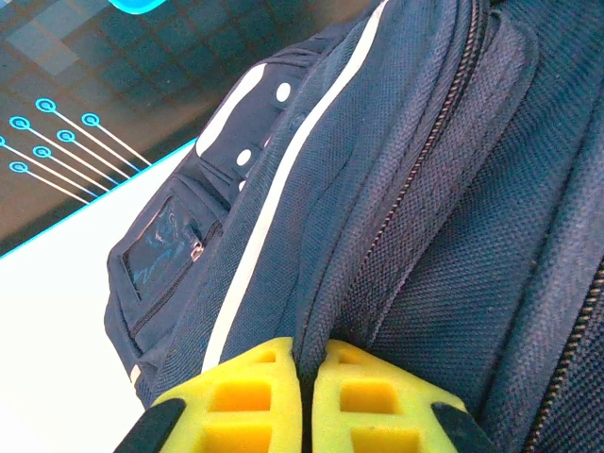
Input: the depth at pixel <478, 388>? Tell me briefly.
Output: Pixel <478, 388> sits about 7.0 centimeters away.
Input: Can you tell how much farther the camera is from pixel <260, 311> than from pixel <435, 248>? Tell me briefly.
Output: Approximately 2.7 centimeters.
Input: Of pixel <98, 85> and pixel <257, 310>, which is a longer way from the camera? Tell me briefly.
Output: Pixel <98, 85> is the farther one.
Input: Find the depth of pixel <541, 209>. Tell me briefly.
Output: About 7.2 centimeters from the camera.
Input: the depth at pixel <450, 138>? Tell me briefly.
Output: Roughly 8.1 centimeters from the viewpoint.
